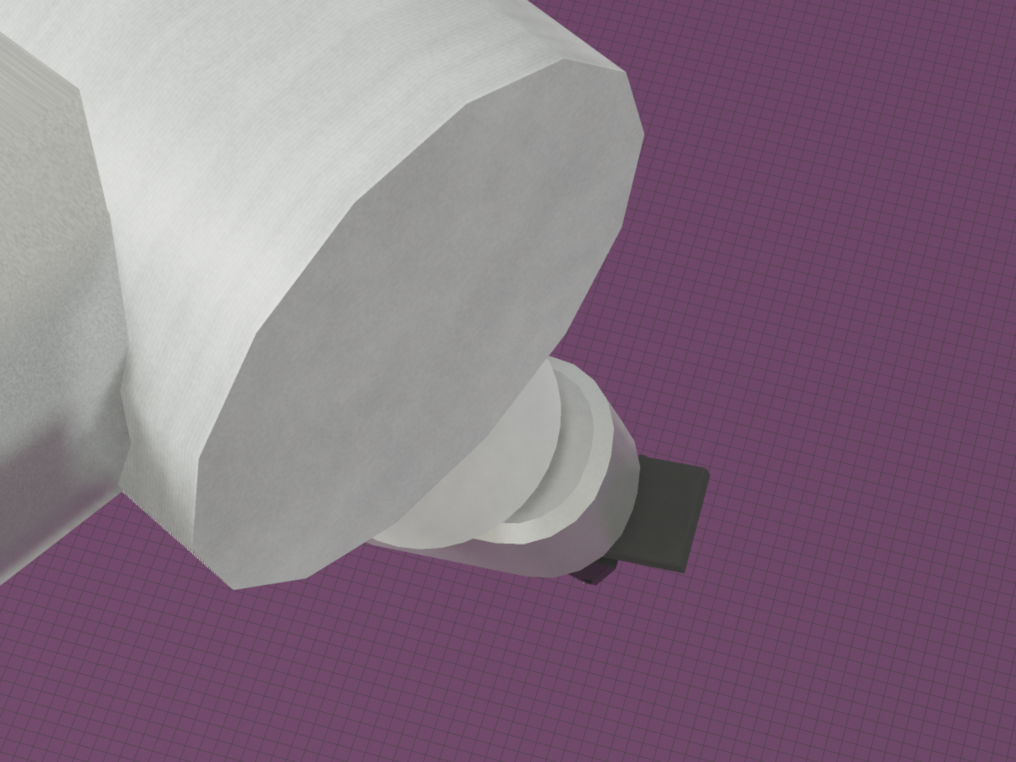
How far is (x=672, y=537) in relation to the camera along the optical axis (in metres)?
0.57

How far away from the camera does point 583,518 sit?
21.64 inches

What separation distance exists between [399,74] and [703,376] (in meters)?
1.41

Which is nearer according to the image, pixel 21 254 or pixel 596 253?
pixel 21 254

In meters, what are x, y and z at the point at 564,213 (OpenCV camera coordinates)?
(0.009, -0.027, 0.424)

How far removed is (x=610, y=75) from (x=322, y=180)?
5.9cm

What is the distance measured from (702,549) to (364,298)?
134.4 cm

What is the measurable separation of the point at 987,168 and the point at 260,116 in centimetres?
154.0

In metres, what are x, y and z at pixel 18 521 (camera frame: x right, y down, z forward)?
(-0.070, 0.020, 0.377)

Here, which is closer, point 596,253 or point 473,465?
point 596,253

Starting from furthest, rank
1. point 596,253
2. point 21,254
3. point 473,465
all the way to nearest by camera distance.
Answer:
1. point 473,465
2. point 596,253
3. point 21,254

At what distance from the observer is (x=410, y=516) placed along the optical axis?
1.728 feet

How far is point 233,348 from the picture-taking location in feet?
1.21

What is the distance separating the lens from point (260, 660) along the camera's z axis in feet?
5.52

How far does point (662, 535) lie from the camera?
0.57m

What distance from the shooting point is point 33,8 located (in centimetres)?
38.7

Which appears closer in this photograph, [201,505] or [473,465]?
[201,505]

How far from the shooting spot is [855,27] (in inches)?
75.84

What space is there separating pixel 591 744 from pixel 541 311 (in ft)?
4.04

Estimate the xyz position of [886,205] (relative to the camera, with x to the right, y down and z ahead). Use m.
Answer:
(0.263, -0.122, 1.849)

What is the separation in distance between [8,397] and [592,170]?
0.346 feet

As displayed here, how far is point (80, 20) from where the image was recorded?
1.260 feet

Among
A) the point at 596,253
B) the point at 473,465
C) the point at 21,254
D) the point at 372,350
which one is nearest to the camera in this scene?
the point at 21,254
